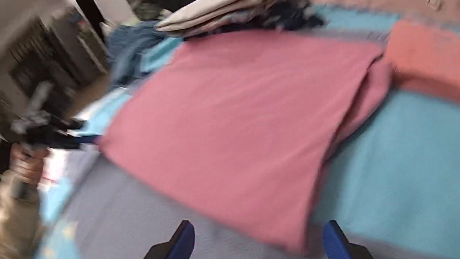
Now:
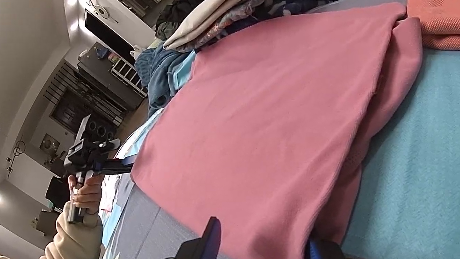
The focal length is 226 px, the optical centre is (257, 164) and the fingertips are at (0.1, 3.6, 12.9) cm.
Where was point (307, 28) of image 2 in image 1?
[295, 46]
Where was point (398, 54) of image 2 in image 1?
[369, 85]
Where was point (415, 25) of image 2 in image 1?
[388, 67]
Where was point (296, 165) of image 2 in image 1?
[279, 155]
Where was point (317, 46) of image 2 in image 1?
[302, 65]
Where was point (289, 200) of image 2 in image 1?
[276, 178]
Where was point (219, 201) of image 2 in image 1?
[202, 174]
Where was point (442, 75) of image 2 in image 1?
[400, 106]
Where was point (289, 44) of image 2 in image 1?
[277, 57]
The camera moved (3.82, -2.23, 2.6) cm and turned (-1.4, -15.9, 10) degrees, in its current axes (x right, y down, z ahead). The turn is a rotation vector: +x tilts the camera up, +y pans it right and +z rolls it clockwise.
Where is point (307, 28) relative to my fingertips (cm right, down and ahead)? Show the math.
Match in image 1: (295, 46)
Lens distortion: too large to triangulate
Depth ≈ 23.4 cm
Right of the camera ≈ 6.1 cm
Down from the camera ≈ -16.4 cm
From the fingertips = (right, down, depth) − fingertips = (6.1, -16.4, 23.4) − (0.1, 3.6, 12.9) = (6.0, -20.0, 10.5) cm
Is that point where the fingertips would close? no
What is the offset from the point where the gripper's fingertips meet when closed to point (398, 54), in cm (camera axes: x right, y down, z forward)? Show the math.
Match in image 1: (369, 85)
Lens distortion: too large to triangulate
Depth ≈ 13.4 cm
Right of the camera ≈ 10.9 cm
Down from the camera ≈ -8.5 cm
From the fingertips = (right, down, depth) − fingertips = (10.9, -8.5, 13.4) − (0.1, 3.6, 12.9) = (10.8, -12.1, 0.5) cm
Is that point where the fingertips would close? no
